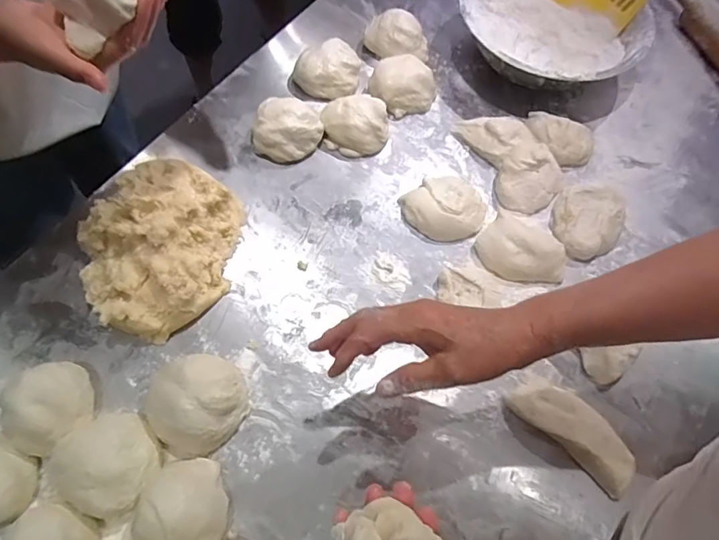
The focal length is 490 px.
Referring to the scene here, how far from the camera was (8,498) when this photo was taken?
0.466m

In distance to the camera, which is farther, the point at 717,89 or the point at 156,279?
the point at 717,89

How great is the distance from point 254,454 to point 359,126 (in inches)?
17.21

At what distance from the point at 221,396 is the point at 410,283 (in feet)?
0.865

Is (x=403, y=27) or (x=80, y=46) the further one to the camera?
(x=403, y=27)

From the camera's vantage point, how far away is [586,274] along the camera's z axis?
0.641m

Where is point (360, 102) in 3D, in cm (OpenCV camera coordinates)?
(0.1, -23.4, 68.0)

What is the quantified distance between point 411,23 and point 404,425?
1.928 feet

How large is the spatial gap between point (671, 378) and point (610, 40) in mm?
528

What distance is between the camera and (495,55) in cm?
69.7

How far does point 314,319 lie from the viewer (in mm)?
590

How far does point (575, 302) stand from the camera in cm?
36.3

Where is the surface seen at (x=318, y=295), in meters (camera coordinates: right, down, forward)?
(-0.050, 0.032, 0.603)

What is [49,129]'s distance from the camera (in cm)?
60.9

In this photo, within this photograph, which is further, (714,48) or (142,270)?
(714,48)

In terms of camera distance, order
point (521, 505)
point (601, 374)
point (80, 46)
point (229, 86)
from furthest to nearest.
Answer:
point (229, 86) → point (601, 374) → point (521, 505) → point (80, 46)

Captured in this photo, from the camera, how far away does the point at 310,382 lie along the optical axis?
55.7cm

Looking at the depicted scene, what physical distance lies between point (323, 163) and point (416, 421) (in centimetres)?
36.8

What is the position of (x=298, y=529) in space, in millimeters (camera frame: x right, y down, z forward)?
(-61, 262, 492)

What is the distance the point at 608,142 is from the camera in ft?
2.399

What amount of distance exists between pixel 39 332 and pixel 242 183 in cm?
30.1

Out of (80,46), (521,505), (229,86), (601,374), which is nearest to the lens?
(80,46)

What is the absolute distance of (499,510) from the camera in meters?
0.514
